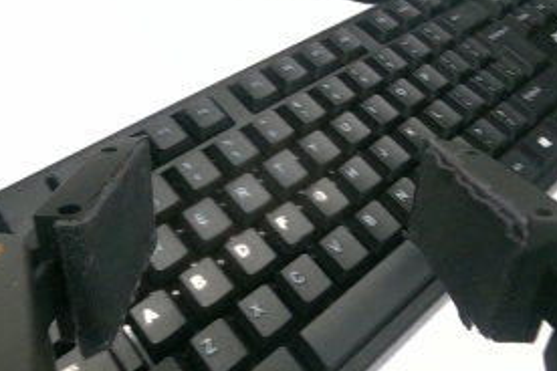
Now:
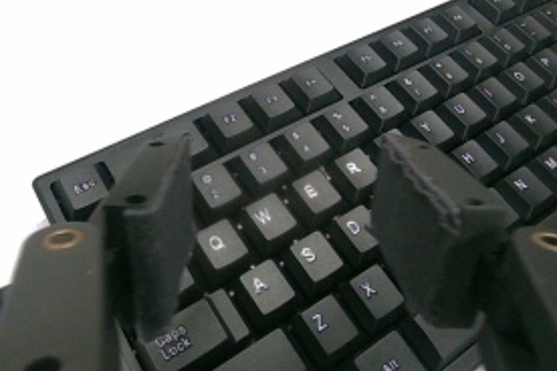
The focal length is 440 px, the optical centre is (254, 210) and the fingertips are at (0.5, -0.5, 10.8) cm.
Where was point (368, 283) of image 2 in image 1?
[257, 303]
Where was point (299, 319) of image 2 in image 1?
[189, 345]
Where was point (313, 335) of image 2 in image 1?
[203, 360]
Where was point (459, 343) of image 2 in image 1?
[343, 352]
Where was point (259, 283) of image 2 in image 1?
[150, 313]
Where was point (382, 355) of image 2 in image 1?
out of view
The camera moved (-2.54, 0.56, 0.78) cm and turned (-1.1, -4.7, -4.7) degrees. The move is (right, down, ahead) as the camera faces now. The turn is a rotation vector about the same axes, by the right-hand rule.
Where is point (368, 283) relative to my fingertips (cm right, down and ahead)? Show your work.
In image 1: (257, 303)
Lens distortion: small
With the camera's turn undone = (257, 303) rotated by (1.1, 4.7, 4.7) degrees = (286, 296)
Disparity in x = 286 - 368 = -82 px
Pixels from centre = 286 - 254 = 32 px
Depth = (focal length * move right - pixels from centre * move ahead) / disparity = (440 * (-2.54) - 32 * 0.78) / (-82) = (-1117.6 - 24.96) / (-82) = -1142.56 / (-82) = 13.9 cm
Right of the camera = (x - centre x) * depth / focal length = (368 - 254) * 13.9 / 440 = 3.6 cm
Down from the camera = (y - centre y) * depth / focal length = (283 - 210) * 13.9 / 440 = 2.3 cm
Offset = (right, down, depth) - fingertips = (3.6, 2.3, 13.9) - (0.5, -0.5, 10.8) = (3.1, 2.8, 3.1) cm
Would closing now pinch that exact spot? no
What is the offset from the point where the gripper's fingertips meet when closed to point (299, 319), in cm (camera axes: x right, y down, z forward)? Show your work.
In image 1: (189, 345)
Lens distortion: small
With the camera's turn undone = (189, 345) rotated by (1.1, 4.7, 4.7) degrees = (215, 330)
Disparity in x = 215 - 299 = -84 px
Pixels from centre = 215 - 254 = -39 px
Depth = (focal length * move right - pixels from centre * move ahead) / disparity = (440 * (-2.54) - (-39) * 0.78) / (-84) = (-1117.6 - (-30.42)) / (-84) = -1087.18 / (-84) = 12.9 cm
Right of the camera = (x - centre x) * depth / focal length = (299 - 254) * 12.9 / 440 = 1.3 cm
Down from the camera = (y - centre y) * depth / focal length = (319 - 210) * 12.9 / 440 = 3.2 cm
Offset = (right, down, depth) - fingertips = (1.3, 3.2, 12.9) - (0.5, -0.5, 10.8) = (0.8, 3.7, 2.1) cm
Would closing now pinch that exact spot? no
